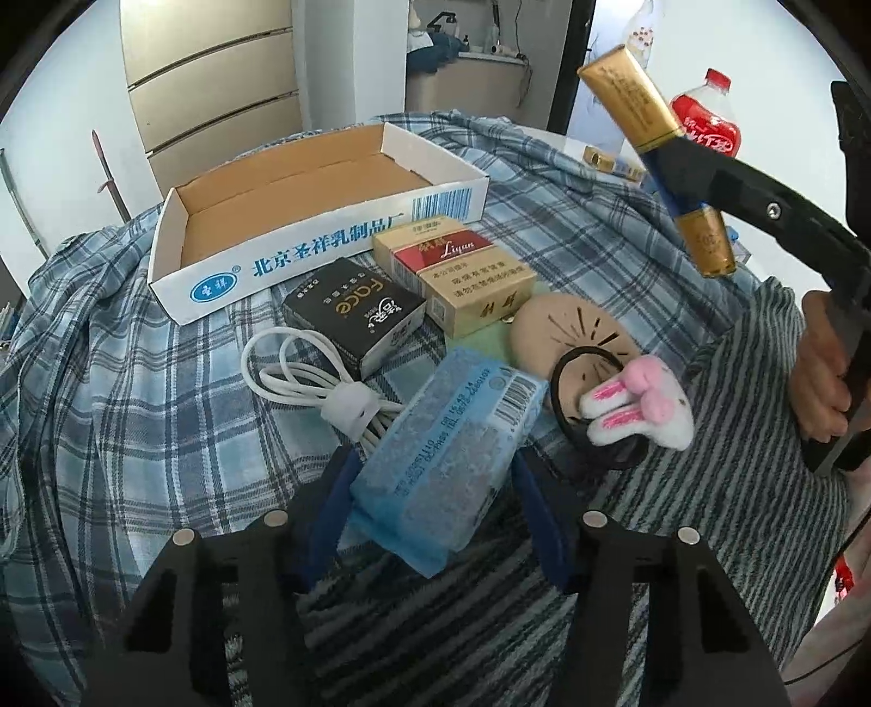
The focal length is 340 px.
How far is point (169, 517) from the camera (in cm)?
10.9
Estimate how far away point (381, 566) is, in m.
0.10
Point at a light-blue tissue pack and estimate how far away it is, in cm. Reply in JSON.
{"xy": [424, 492], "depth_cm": 9.5}
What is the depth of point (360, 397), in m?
0.14
